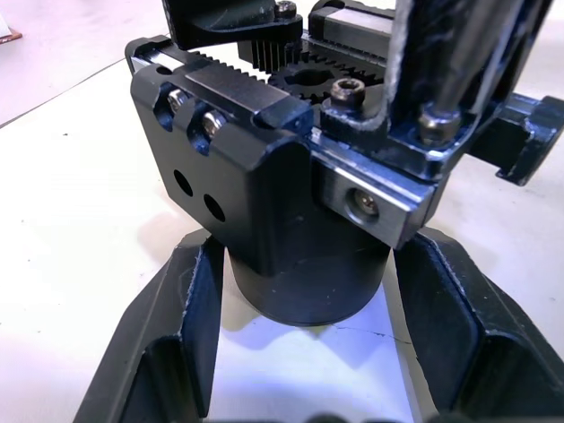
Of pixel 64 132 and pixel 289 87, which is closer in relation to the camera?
pixel 289 87

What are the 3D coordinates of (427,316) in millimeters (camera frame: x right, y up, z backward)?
(30, -22, -73)

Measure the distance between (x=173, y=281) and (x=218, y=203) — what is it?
18mm

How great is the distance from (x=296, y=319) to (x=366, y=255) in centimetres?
2.8

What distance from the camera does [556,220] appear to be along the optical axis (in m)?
0.119

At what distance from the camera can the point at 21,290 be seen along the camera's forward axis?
11.0cm

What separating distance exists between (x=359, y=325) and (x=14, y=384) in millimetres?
92

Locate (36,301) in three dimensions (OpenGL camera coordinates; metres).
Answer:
(-0.076, -0.028, -0.107)

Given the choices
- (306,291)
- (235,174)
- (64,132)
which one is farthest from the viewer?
(64,132)

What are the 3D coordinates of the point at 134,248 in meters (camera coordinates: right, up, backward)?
(-0.050, -0.013, -0.119)

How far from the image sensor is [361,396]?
86 millimetres

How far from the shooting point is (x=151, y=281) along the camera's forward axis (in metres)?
0.070

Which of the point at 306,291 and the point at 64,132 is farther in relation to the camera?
the point at 64,132

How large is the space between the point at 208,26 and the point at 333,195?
4.7 centimetres

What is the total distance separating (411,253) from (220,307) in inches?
1.77

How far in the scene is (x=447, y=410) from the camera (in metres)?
0.066

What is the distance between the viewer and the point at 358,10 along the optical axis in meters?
0.079

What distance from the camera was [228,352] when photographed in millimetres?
94

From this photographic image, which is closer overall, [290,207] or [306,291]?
[290,207]

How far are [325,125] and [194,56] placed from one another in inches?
1.39

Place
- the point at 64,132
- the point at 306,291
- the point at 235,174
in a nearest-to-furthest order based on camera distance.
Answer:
the point at 235,174 → the point at 306,291 → the point at 64,132

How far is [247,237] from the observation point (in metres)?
0.065

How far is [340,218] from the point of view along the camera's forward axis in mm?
71
